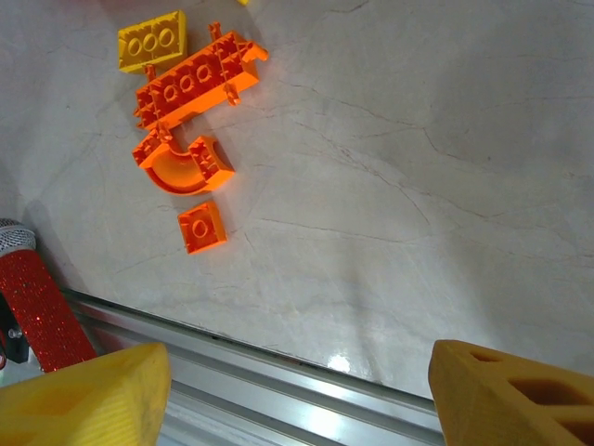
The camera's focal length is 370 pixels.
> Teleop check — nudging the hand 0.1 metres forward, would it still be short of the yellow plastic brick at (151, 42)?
Yes.
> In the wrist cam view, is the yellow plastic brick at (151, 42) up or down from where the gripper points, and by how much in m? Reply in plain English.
That's 0.075 metres up, gripper frame.
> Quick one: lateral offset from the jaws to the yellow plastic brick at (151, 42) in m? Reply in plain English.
About 0.111 metres left.
